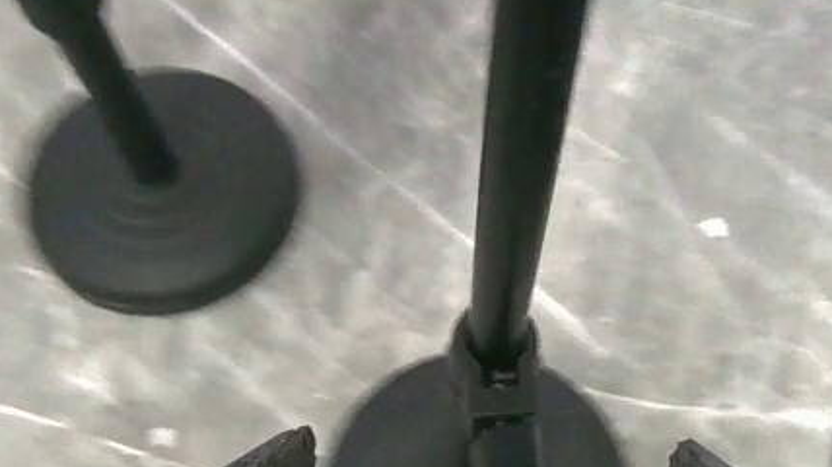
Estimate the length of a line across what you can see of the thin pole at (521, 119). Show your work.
Actual size ≈ 1.1 cm
Endpoints: (486, 114), (565, 127)
Size in pixels = √((565 - 486)² + (127 - 114)²) = 80 px
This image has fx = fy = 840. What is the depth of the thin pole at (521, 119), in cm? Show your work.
Distance = focal length × actual size / size in pixels = 840 × 1.1 / 80 = 11.6 cm
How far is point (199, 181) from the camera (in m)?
0.336
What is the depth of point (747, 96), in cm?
40.1
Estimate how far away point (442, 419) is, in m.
0.317
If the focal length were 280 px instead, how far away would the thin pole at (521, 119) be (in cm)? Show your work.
Distance = focal length × actual size / size in pixels = 280 × 1.1 / 80 = 3.9 cm
